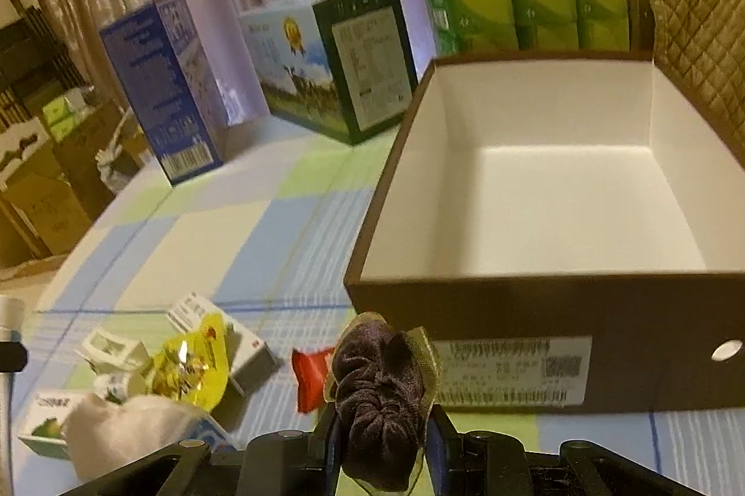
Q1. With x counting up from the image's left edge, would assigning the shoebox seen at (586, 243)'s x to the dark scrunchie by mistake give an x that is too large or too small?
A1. too large

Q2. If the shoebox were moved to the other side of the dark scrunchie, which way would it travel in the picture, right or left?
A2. left

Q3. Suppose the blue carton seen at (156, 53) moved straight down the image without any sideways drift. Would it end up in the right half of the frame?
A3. no

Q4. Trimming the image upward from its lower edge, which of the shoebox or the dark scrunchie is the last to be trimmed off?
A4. the shoebox

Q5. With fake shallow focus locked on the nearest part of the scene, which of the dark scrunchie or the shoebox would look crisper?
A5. the dark scrunchie

